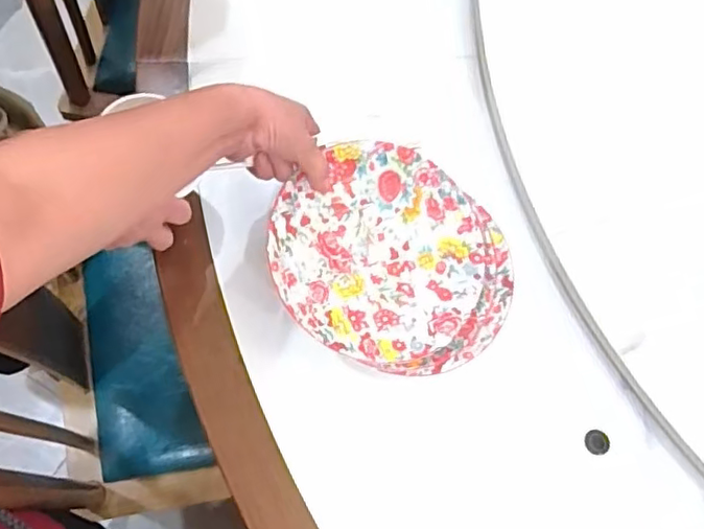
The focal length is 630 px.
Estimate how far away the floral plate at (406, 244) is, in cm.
58.9
